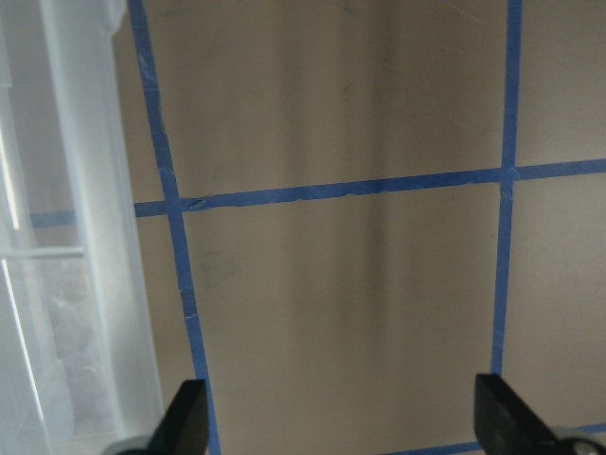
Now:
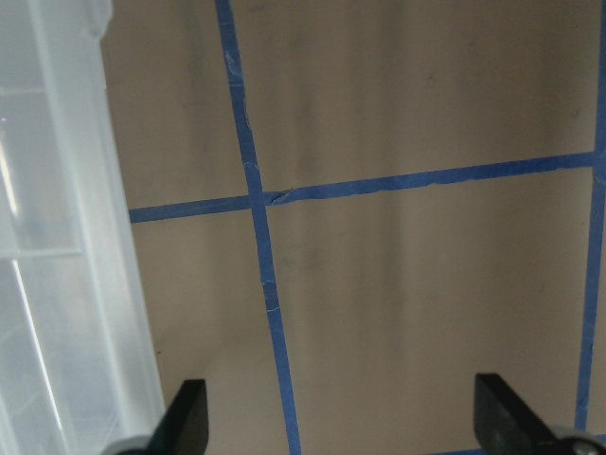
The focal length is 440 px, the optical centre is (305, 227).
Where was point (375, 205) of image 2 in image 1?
[293, 214]
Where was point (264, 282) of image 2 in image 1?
[181, 289]
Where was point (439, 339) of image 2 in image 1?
[357, 346]
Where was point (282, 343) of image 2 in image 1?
[201, 350]
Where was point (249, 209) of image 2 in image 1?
[165, 215]
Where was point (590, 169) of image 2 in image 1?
[497, 184]
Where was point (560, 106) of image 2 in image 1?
[469, 124]
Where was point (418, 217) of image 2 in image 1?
[335, 227]
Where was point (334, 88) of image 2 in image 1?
[251, 97]
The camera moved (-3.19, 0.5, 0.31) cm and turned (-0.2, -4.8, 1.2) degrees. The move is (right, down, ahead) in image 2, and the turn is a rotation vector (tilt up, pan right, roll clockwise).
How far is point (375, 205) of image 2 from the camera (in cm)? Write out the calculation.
Same point in image 1: (293, 214)
Lens distortion: small
With the camera's turn undone = (293, 214) rotated by (0.2, 4.8, -1.2) degrees = (330, 212)
Parallax in x = 330 - 375 = -45 px
Pixels from centre = 330 - 305 = 25 px
Depth = (focal length * move right - pixels from centre * move ahead) / parallax = (440 * (-3.19) - 25 * 0.31) / (-45) = (-1403.6 - 7.75) / (-45) = -1411.35 / (-45) = 31.4 cm
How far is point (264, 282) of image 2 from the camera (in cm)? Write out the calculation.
Same point in image 1: (181, 289)
Lens distortion: small
With the camera's turn undone = (181, 289) rotated by (0.2, 4.8, -1.2) degrees = (221, 288)
Parallax in x = 221 - 264 = -43 px
Pixels from centre = 221 - 305 = -84 px
Depth = (focal length * move right - pixels from centre * move ahead) / parallax = (440 * (-3.19) - (-84) * 0.31) / (-43) = (-1403.6 - (-26.04)) / (-43) = -1377.56 / (-43) = 32.0 cm
